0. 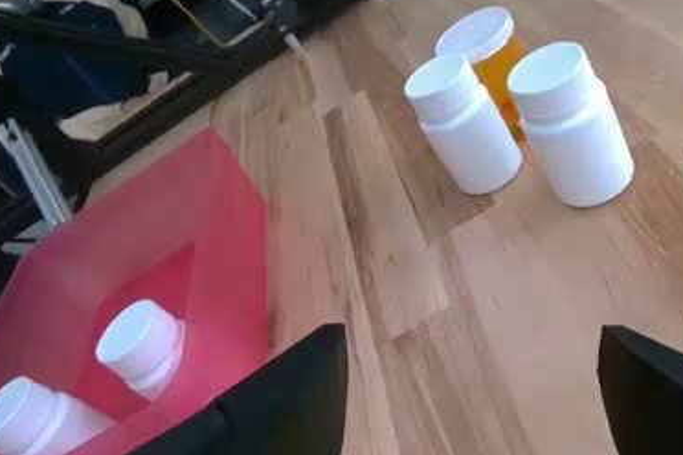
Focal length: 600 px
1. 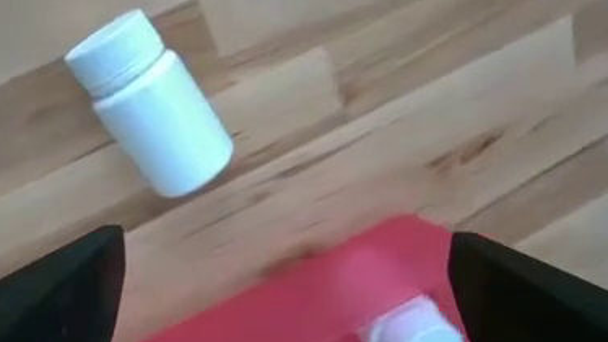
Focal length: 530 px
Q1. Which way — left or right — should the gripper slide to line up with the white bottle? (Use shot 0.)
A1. right

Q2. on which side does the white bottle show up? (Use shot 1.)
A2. left

